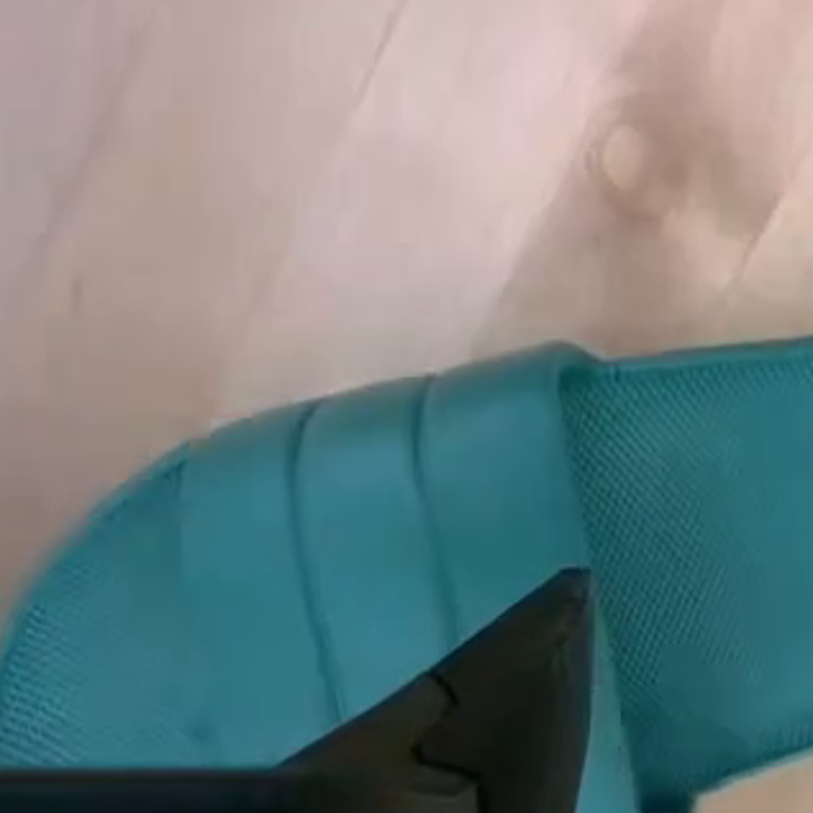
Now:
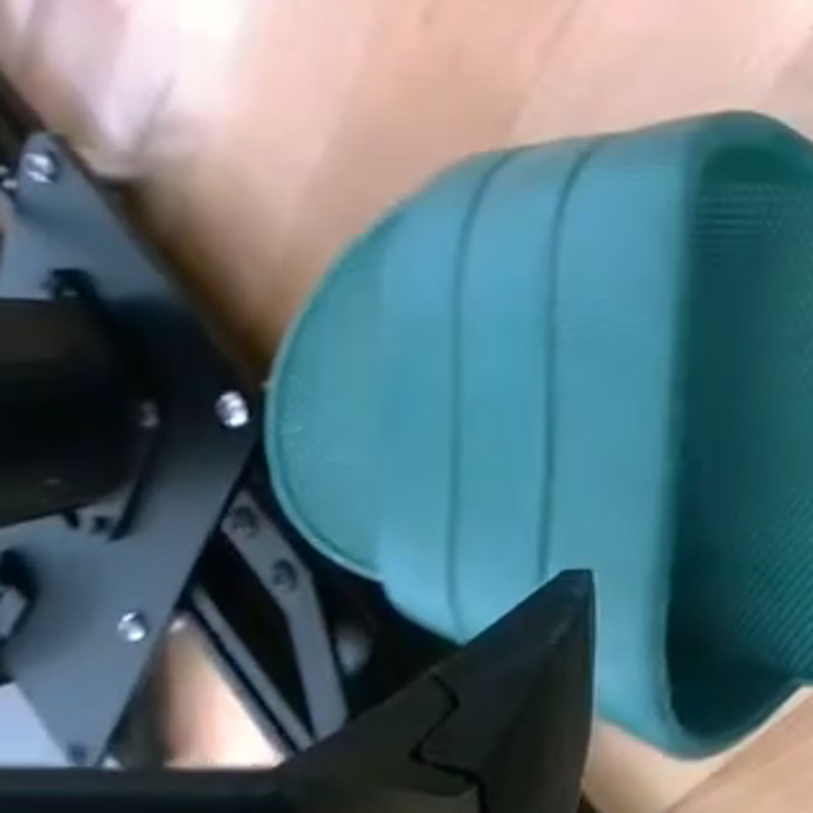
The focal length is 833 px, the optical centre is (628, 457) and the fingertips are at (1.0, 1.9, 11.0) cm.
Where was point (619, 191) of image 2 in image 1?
[480, 424]
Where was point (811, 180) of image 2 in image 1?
[593, 384]
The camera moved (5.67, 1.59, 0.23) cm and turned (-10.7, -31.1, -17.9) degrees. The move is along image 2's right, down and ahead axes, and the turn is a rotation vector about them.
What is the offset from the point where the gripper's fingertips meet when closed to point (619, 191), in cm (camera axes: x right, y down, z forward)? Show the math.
Match in image 1: (480, 424)
Lens distortion: small
With the camera's turn undone = (480, 424) rotated by (10.7, 31.1, 17.9) degrees = (991, 285)
Shift in x = 991 - 619 = 372 px
Pixels from centre = 991 - 628 = 363 px
Depth = (focal length * move right - pixels from centre * move ahead) / shift = (833 * 5.67 - 363 * 0.23) / 372 = (4723.11 - 83.49) / 372 = 4639.62 / 372 = 12.5 cm
Right of the camera = (x - centre x) * depth / focal length = (619 - 628) * 12.5 / 833 = -0.1 cm
Down from the camera = (y - centre y) * depth / focal length = (191 - 457) * 12.5 / 833 = -4.0 cm
Offset = (right, down, depth) - fingertips = (-0.1, -4.0, 12.5) - (1.0, 1.9, 11.0) = (-1.1, -5.9, 1.5) cm
Would the fingertips close on that exact spot? no
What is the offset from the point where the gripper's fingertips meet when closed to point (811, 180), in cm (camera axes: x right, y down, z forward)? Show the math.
Match in image 1: (593, 384)
Lens distortion: small
With the camera's turn undone = (593, 384) rotated by (10.7, 31.1, 17.9) degrees = (1145, 270)
Shift in x = 1145 - 811 = 334 px
Pixels from centre = 1145 - 628 = 517 px
Depth = (focal length * move right - pixels from centre * move ahead) / shift = (833 * 5.67 - 517 * 0.23) / 334 = (4723.11 - 118.91) / 334 = 4604.2 / 334 = 13.8 cm
Right of the camera = (x - centre x) * depth / focal length = (811 - 628) * 13.8 / 833 = 3.0 cm
Down from the camera = (y - centre y) * depth / focal length = (180 - 457) * 13.8 / 833 = -4.6 cm
Offset = (right, down, depth) - fingertips = (3.0, -4.6, 13.8) - (1.0, 1.9, 11.0) = (2.0, -6.5, 2.8) cm
Would the fingertips close on that exact spot? no
